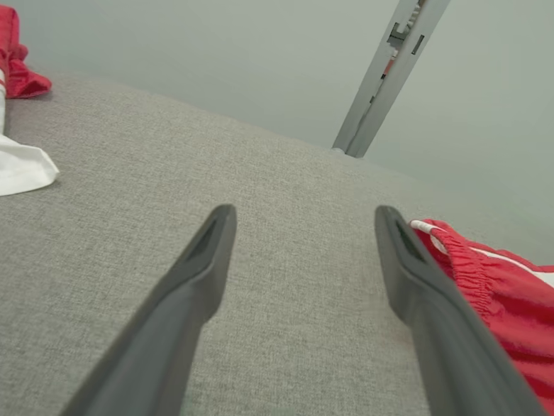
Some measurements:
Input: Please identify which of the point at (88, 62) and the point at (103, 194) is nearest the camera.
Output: The point at (103, 194).
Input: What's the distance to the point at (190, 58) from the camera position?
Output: 61.8 centimeters.
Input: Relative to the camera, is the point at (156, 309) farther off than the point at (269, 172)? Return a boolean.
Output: False
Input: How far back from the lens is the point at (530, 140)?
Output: 70.8 centimeters.
